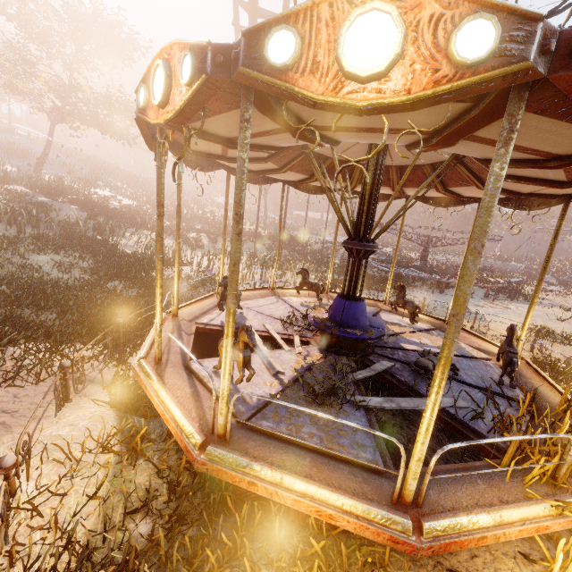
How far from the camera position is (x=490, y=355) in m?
6.45

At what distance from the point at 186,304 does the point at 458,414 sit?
580 cm

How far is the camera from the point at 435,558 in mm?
2678

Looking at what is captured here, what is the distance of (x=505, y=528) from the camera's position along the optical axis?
253cm

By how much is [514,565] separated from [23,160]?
44.9 meters

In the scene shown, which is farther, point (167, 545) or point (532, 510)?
point (167, 545)

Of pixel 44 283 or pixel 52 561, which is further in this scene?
pixel 44 283

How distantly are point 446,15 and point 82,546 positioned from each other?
5.24 meters

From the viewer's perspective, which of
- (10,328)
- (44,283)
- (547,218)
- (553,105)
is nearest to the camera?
(553,105)

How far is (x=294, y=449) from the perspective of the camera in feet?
10.3

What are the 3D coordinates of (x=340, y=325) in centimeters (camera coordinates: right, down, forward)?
(108, 80, 572)

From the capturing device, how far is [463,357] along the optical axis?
629 centimetres

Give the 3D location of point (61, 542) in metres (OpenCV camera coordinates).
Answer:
(-2.30, 2.63, 2.92)

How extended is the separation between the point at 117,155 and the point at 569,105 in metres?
97.9

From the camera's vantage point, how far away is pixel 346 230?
18.3 ft

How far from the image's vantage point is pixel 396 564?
2678 millimetres

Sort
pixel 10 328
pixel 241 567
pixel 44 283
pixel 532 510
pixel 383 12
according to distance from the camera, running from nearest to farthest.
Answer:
pixel 383 12 → pixel 532 510 → pixel 241 567 → pixel 10 328 → pixel 44 283

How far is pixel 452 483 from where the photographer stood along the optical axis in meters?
2.92

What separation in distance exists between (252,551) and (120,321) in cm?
540

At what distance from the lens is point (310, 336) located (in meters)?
6.36

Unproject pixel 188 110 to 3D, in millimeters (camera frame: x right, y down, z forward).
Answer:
(-879, -1577, 2568)

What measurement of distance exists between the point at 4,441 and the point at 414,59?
19.2 ft
